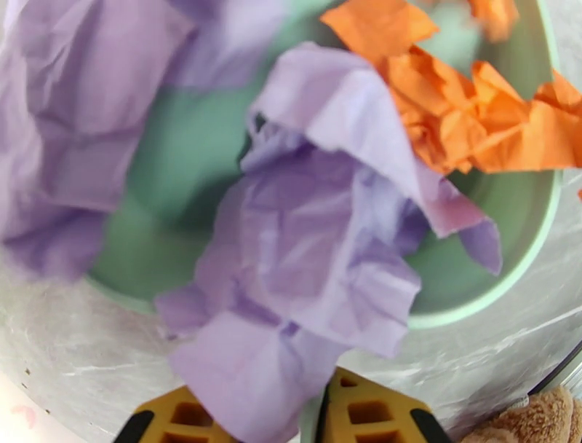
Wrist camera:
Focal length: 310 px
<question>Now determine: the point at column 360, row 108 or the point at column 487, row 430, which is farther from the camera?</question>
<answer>The point at column 487, row 430 is more distant.</answer>
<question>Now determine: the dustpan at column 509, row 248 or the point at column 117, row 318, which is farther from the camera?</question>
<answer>The point at column 117, row 318 is more distant.</answer>
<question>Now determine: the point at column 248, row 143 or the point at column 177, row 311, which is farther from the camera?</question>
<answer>The point at column 248, row 143 is more distant.</answer>
